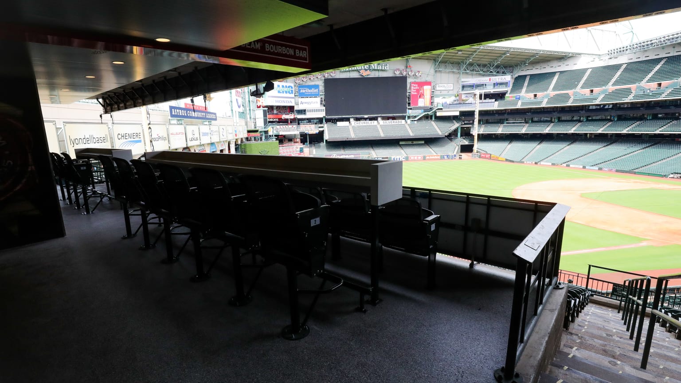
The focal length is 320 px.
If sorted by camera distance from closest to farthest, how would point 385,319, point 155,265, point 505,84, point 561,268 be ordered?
point 385,319, point 155,265, point 561,268, point 505,84

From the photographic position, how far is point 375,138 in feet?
154

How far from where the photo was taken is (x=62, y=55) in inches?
156

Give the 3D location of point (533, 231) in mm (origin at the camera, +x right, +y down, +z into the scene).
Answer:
(1368, 284, 2281)

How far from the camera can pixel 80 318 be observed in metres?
3.03

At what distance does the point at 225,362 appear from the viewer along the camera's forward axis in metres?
2.40

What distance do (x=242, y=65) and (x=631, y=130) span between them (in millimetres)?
43871

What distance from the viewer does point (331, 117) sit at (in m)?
47.4

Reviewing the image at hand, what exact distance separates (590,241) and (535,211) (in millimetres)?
12243

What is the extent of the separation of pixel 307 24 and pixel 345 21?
54 cm

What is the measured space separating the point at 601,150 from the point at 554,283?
40.6m

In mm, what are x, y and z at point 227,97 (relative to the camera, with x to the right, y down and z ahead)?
(-9882, -8251, 28203)

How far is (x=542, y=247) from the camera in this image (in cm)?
198

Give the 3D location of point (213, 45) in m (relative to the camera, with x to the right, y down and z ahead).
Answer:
(-1.40, -1.61, 3.54)

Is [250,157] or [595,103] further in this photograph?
[595,103]

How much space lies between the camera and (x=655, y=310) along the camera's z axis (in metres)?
3.17

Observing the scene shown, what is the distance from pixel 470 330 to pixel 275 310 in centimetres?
177

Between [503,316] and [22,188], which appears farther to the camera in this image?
[22,188]

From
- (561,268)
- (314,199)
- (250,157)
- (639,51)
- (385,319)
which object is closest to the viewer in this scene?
(314,199)

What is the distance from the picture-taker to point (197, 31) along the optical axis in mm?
2973

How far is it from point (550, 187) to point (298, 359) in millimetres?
27109

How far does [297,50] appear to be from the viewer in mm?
4922

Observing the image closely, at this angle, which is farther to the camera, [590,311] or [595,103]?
[595,103]
